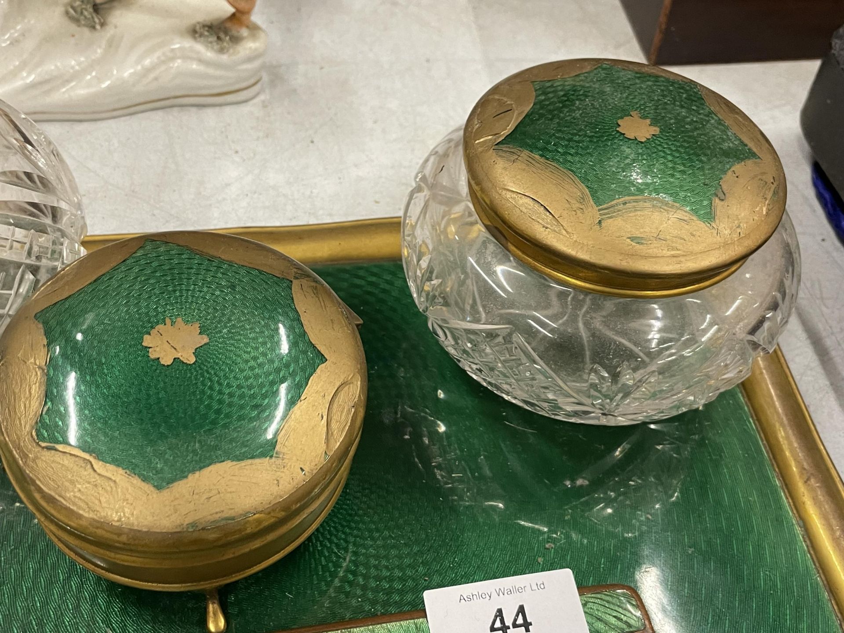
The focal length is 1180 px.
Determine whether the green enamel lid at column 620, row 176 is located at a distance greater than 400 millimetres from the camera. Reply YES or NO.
NO.
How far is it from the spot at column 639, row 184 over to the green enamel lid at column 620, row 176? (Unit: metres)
About 0.005 metres apart.
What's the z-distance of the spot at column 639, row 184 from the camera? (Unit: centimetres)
The camera is 31.2 centimetres from the spot at column 639, row 184.
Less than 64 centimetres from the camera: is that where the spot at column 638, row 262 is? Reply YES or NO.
YES.
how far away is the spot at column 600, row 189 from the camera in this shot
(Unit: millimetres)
Around 311 millimetres.
